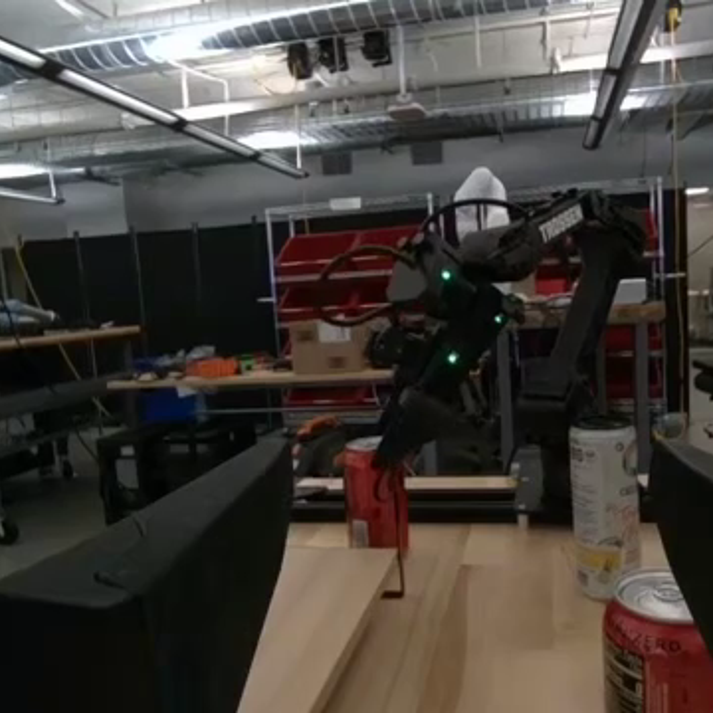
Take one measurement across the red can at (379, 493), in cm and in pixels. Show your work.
Real size ≈ 6.3 cm
Edges: (345, 495), (404, 492)
Apparent size = √((404 - 345)² + (495 - 492)²) = 59 px
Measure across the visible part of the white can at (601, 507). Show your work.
Real size ≈ 5.5 cm
Edges: (572, 509), (637, 506)
Apparent size = √((637 - 572)² + (509 - 506)²) = 65 px
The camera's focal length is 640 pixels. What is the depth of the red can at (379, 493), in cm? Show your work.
Depth = focal length × real size / apparent size = 640 × 6.3 / 59 = 68.3 cm
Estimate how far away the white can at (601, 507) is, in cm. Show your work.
Depth = focal length × real size / apparent size = 640 × 5.5 / 65 = 54.2 cm
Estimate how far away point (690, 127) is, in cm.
485.2
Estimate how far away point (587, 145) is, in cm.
489.8
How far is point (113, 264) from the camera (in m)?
4.086
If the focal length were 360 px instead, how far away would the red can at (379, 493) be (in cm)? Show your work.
Depth = focal length × real size / apparent size = 360 × 6.3 / 59 = 38.4 cm
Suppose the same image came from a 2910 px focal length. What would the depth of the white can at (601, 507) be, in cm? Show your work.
Depth = focal length × real size / apparent size = 2910 × 5.5 / 65 = 246.2 cm
